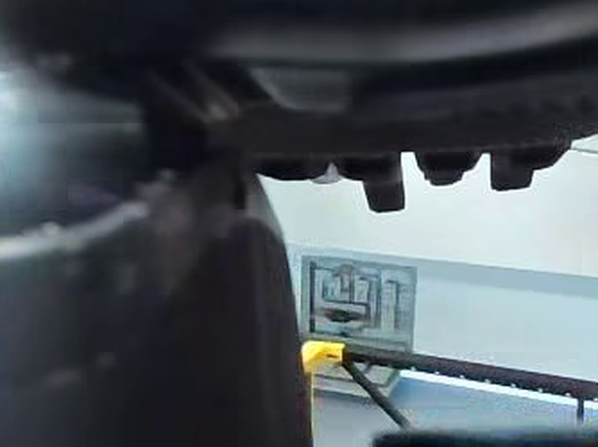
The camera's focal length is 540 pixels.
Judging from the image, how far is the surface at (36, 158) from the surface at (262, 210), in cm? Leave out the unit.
2.3

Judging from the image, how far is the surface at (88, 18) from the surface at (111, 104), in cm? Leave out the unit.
0.8

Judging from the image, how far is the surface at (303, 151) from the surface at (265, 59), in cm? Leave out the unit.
1.5

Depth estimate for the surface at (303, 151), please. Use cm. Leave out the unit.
7.1

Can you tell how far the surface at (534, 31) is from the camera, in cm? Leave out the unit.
5.3

